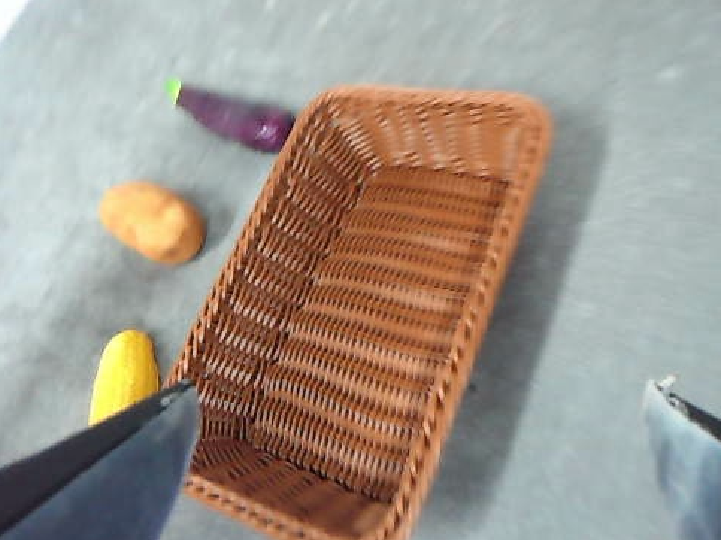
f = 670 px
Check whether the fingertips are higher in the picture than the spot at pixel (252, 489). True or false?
true
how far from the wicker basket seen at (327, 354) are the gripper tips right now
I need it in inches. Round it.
about 13 in
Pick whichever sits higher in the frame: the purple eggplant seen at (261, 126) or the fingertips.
the purple eggplant seen at (261, 126)
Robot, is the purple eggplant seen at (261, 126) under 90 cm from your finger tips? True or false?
true
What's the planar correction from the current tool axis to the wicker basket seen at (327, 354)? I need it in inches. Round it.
3 in to the left and 6 in down
